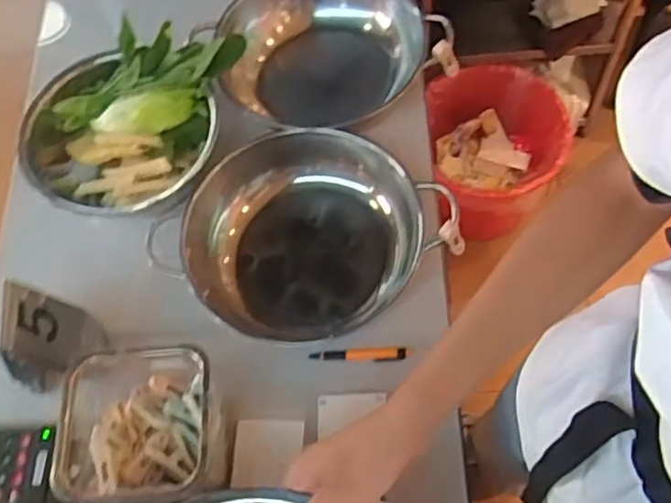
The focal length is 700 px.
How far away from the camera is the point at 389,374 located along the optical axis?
87.0cm

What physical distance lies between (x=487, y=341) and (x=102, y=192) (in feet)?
2.015

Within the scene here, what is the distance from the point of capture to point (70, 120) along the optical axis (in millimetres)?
1027

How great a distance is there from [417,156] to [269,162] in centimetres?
22.0

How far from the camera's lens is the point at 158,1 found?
4.554 feet

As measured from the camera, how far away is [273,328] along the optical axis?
0.887m

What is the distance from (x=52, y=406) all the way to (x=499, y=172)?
1078 mm

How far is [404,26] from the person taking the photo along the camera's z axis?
0.977 metres

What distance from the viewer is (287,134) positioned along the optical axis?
0.946m

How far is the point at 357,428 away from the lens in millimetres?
534

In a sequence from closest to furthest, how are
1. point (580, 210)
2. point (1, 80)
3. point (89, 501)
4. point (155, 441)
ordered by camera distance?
point (580, 210) → point (89, 501) → point (155, 441) → point (1, 80)

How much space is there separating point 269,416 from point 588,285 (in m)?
0.461

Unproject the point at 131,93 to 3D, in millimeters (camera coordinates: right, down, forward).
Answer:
(-282, -220, 991)

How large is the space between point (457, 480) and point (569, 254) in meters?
0.403

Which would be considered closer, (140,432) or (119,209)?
(140,432)

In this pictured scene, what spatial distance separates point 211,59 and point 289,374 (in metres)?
0.435

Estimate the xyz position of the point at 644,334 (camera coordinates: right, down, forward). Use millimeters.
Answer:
(210, 56, 470)

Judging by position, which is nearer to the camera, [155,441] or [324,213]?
[155,441]

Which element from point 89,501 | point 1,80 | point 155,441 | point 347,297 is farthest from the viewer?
point 1,80

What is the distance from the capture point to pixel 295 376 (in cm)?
87.8

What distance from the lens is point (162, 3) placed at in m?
1.394

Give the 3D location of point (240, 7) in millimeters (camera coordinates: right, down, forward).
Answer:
(-136, -348, 1014)

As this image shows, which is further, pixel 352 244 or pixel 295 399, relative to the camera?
pixel 352 244
